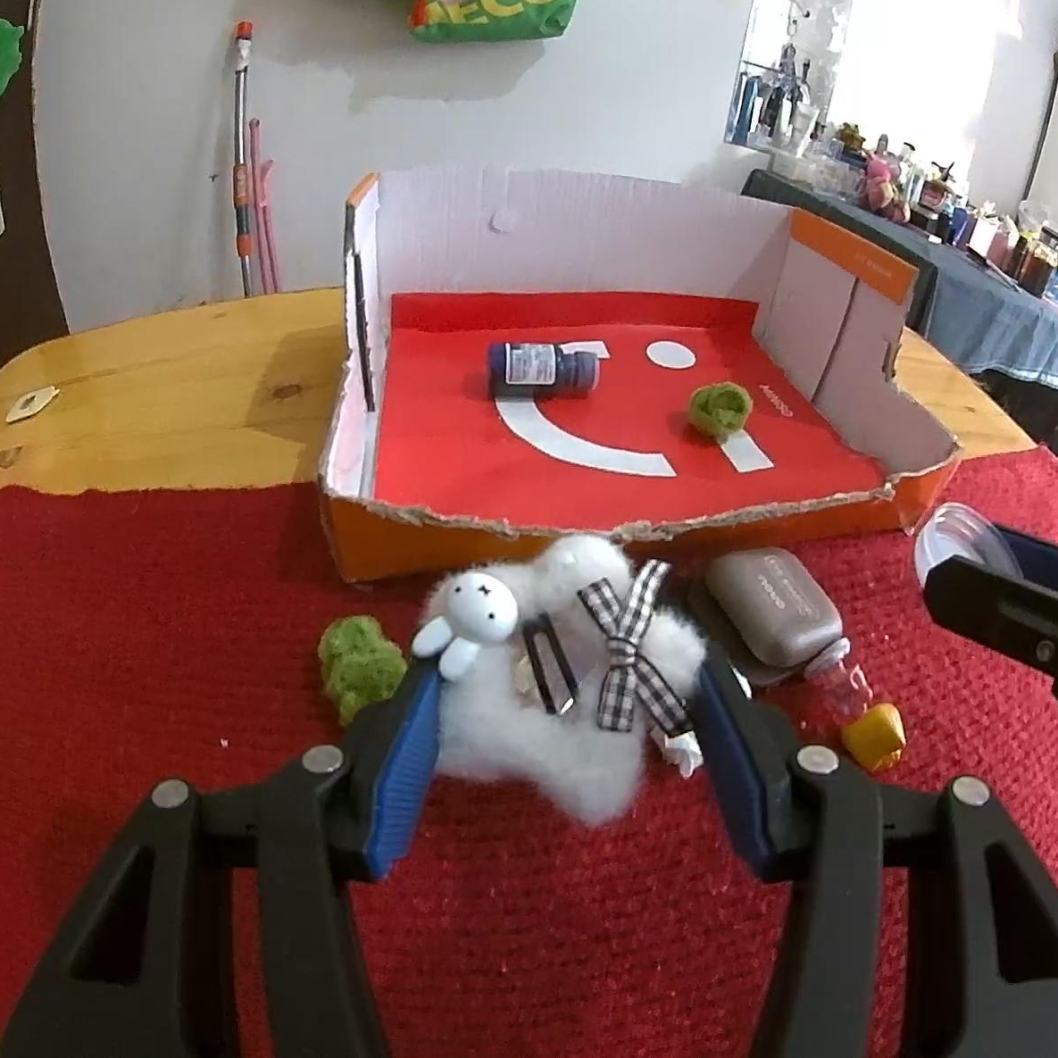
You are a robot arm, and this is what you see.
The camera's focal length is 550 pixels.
- Going sideways from the right border of the picture to the green pompom, would the path cross the green ball's horizontal position?
= yes
- If a zoomed-in crop is centered on the green pompom and I want it on the green ball instead, which way do I slide the crop, right or left?
= right
- A robot must accept the correct claim about distance to the camera. Which does it accept: the green pompom is nearer or the green ball is nearer?
= the green pompom is nearer
- To centre the grey-brown case at (774, 608) in a zoomed-in view, which direction should the view window pan, right or left?
= right
